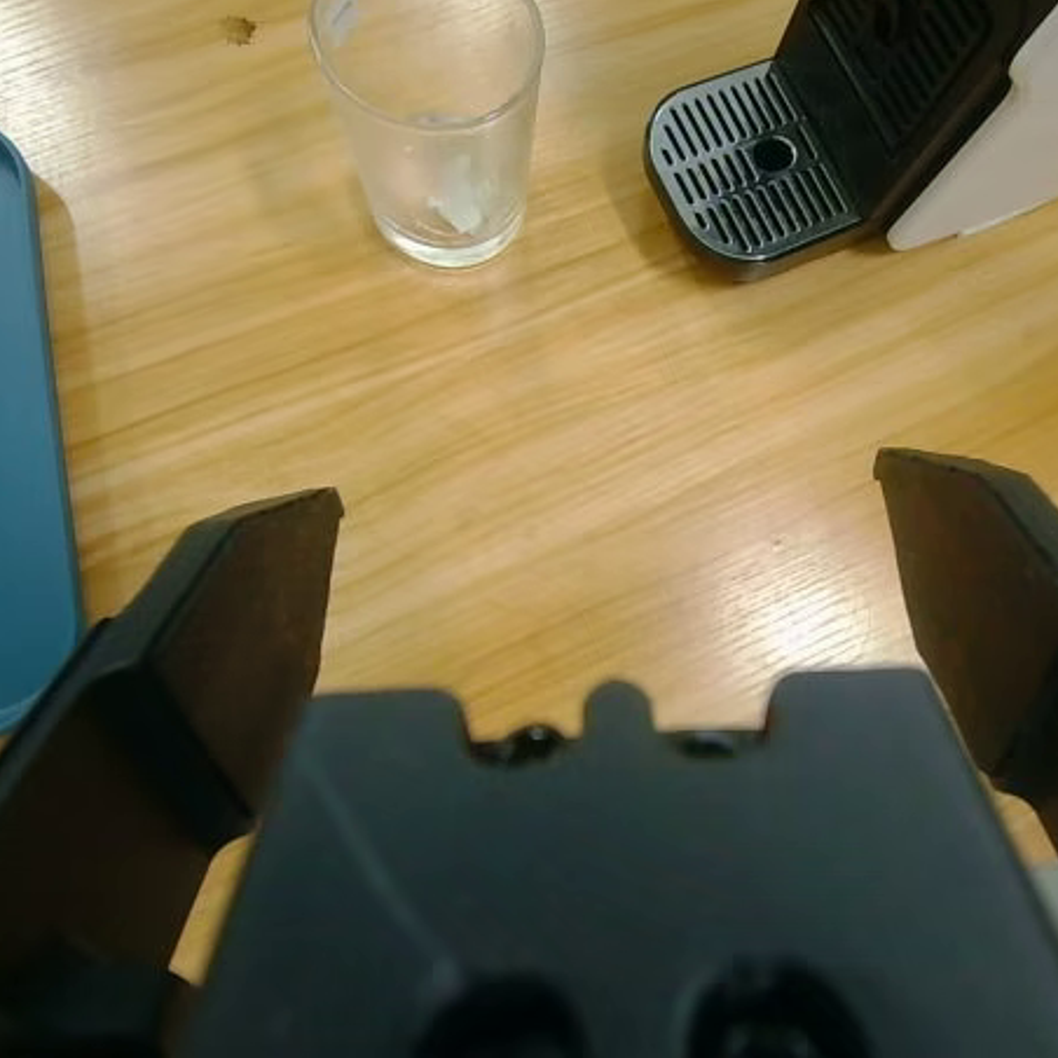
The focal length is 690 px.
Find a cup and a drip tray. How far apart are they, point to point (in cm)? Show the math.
Cup: pixel (434, 181), depth ≈ 23.4 cm
Drip tray: pixel (740, 169), depth ≈ 29.1 cm
Gap in the image plane ≈ 12.0 cm
Depth gap = 29.1 - 23.4 = 5.7 cm
Distance = √(gap in the image plane² + depth gap²) = √(12.0² + 5.7²) = 13.3 cm
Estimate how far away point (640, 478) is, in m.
0.289
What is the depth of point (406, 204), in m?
0.251
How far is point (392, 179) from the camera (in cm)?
23.8
